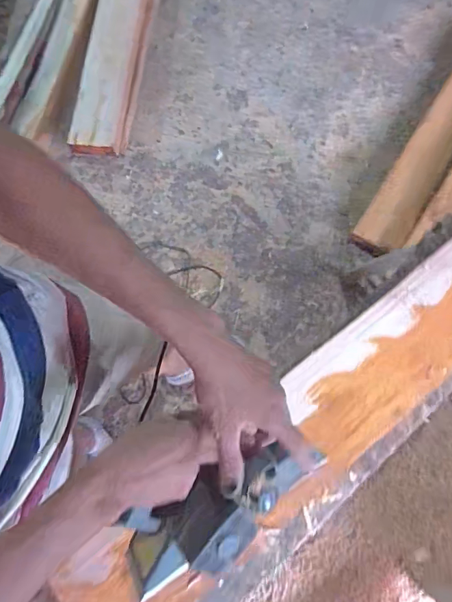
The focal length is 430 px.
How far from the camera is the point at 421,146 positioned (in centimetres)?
156.5

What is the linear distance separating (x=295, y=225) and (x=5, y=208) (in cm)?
121.1

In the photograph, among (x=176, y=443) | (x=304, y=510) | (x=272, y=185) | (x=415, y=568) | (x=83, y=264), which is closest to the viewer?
(x=83, y=264)

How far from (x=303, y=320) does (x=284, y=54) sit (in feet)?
3.491

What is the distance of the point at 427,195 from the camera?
4.849 ft

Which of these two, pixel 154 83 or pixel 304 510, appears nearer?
pixel 304 510

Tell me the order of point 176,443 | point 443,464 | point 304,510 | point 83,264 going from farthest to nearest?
1. point 443,464
2. point 304,510
3. point 176,443
4. point 83,264

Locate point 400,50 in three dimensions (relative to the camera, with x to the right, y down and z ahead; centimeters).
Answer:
(71.6, -101.7, 169.5)

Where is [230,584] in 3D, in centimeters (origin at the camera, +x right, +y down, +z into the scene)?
(0.9, 42.7, 63.9)

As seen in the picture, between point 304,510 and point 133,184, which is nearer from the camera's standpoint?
point 304,510

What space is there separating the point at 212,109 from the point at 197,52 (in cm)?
28.7

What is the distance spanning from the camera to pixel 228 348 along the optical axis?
0.433 meters

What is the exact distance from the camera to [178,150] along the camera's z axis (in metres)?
1.594

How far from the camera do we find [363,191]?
1.516 m

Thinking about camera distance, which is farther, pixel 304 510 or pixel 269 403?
pixel 304 510

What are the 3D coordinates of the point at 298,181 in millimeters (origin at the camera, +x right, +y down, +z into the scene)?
(273, -440, 1553)

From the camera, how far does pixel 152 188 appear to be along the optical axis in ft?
5.104

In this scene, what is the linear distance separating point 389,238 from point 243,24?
1.082m

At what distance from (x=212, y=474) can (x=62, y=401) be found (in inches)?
8.43

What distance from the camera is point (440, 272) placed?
0.695 metres

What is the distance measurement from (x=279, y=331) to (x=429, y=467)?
60.9 centimetres

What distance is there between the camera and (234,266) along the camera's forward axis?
148.4cm

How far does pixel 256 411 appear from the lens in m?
0.434
